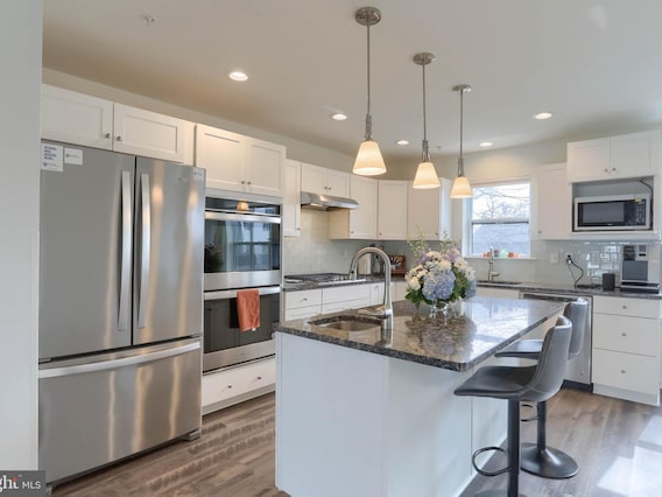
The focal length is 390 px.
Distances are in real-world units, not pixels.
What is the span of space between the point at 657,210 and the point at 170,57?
428cm

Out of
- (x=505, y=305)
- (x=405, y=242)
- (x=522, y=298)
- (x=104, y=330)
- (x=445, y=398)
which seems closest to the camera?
(x=445, y=398)

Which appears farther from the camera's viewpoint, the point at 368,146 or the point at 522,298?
the point at 522,298

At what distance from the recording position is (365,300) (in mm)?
4509

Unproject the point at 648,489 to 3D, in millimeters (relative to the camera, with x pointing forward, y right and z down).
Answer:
(2165, 1774, 1343)

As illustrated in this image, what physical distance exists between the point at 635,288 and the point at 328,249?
3233mm

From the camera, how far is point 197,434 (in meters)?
2.77

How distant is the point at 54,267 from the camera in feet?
6.98

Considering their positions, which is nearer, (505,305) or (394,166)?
(505,305)

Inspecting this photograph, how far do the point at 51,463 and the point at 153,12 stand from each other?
2.46 meters

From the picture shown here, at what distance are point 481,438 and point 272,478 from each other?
1.27 meters

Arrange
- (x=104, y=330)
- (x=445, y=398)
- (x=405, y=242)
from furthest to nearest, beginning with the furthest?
(x=405, y=242) → (x=104, y=330) → (x=445, y=398)

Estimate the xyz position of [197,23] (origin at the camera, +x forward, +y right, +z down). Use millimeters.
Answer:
(2197, -739, -1245)

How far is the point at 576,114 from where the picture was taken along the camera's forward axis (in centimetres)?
357

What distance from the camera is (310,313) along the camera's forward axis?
3.86 m

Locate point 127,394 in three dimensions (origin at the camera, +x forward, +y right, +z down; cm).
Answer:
(241, -123, 89)

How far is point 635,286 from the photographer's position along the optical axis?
3.71m

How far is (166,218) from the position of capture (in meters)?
2.59

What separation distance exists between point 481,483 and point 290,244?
117 inches

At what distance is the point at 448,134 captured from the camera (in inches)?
167

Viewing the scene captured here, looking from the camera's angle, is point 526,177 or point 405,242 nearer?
point 526,177

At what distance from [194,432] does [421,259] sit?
6.49 ft

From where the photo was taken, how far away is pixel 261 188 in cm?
347
